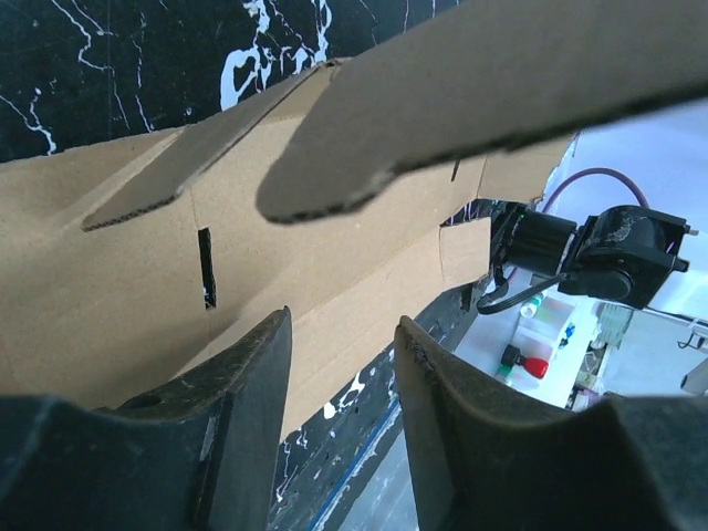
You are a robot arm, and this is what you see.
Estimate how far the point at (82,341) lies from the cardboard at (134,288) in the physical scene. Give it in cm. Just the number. 1.8
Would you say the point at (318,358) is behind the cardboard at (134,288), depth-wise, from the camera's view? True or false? True.
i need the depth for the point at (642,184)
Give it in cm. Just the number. 63.1
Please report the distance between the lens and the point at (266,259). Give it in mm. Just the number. 153
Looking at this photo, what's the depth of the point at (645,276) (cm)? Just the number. 37.0
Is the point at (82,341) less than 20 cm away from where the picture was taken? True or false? True.
